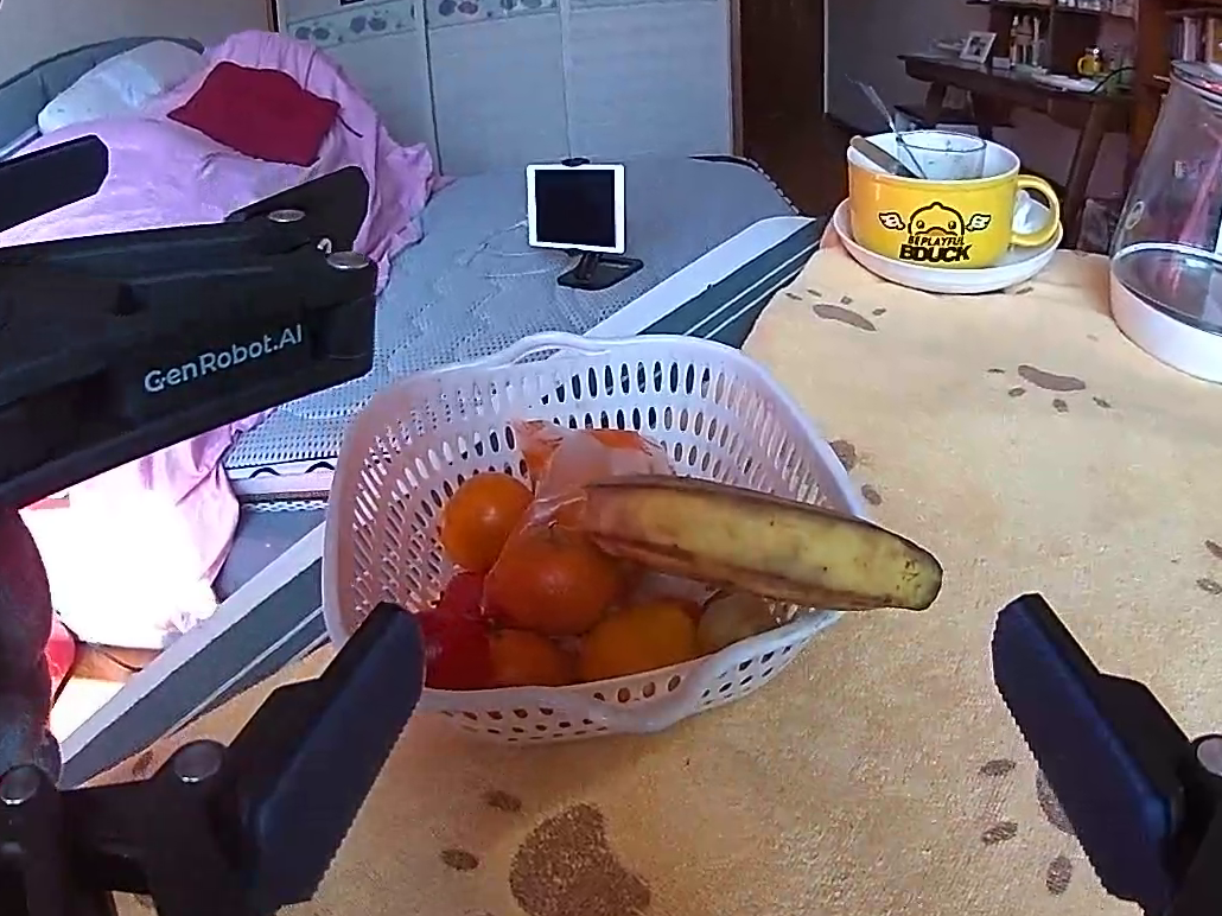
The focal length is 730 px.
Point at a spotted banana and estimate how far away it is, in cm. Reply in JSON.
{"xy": [762, 544], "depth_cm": 17.5}
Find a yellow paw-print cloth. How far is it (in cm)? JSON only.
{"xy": [1128, 565], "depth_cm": 27.4}
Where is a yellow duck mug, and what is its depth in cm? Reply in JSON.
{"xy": [933, 203], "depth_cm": 47.2}
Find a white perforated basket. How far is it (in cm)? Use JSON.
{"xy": [596, 358], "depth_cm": 30.1}
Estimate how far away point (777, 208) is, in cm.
186.3
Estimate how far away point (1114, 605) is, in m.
0.26
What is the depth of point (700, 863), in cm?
18.3
